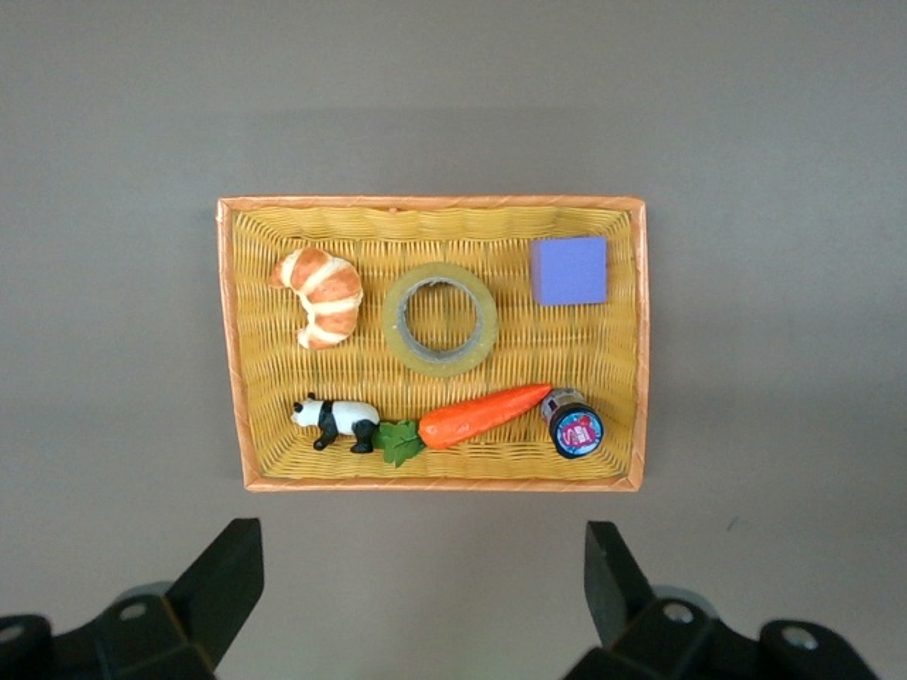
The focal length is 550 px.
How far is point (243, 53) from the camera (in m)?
0.542
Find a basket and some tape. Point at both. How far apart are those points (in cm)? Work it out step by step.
Basket: pixel (590, 347), depth ≈ 57.9 cm
Tape: pixel (430, 361), depth ≈ 54.3 cm
Gap across the image ≈ 16.7 cm
Depth gap = 57.9 - 54.3 = 3.6 cm
Distance = √(gap across the image² + depth gap²) = √(16.7² + 3.6²) = 17.1 cm
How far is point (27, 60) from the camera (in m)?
0.541
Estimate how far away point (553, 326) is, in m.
0.580
